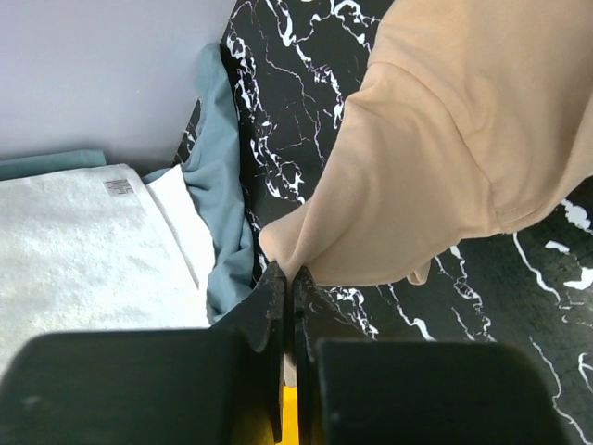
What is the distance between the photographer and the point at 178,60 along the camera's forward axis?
42.4 cm

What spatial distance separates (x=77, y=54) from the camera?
1.180 feet

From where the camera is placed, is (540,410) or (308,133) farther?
(308,133)

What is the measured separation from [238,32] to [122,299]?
13.23 inches

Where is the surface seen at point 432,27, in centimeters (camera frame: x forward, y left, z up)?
(18.3, -6.9, 10.2)

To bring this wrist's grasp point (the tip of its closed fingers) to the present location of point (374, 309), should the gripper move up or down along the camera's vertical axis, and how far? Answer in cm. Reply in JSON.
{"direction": "down", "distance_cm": 5.1}

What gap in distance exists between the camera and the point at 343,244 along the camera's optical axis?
0.15 meters

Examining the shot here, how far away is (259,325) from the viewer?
0.276 feet

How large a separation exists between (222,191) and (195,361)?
39.4 cm

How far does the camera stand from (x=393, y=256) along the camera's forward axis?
6.76 inches

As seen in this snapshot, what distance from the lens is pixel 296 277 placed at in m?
0.13

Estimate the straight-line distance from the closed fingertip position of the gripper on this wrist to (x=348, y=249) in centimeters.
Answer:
2.7

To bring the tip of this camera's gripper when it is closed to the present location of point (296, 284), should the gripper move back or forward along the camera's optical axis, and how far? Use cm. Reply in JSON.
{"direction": "back", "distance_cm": 3.0}

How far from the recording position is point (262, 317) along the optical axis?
0.292 feet

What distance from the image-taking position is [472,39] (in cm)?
17.9

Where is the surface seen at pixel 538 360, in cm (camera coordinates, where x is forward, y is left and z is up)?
(21.5, -14.5, -8.1)

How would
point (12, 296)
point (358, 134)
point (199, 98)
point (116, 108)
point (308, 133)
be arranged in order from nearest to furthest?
1. point (358, 134)
2. point (308, 133)
3. point (12, 296)
4. point (116, 108)
5. point (199, 98)

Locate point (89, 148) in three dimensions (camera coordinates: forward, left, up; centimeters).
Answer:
(46.5, 27.0, 10.0)

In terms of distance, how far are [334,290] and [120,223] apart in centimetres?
29.1

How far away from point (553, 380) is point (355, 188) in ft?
0.56

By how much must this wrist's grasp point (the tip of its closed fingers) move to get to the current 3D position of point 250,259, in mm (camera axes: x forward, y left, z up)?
(267, 52, -19)

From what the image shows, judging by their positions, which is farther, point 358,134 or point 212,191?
point 212,191

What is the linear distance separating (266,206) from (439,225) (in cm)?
24.1

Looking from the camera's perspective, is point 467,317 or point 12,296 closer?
point 467,317

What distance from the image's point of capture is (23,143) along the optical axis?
41.2 cm

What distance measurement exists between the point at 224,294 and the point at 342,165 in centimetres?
28.1

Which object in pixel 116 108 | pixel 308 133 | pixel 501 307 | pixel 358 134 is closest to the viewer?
pixel 358 134
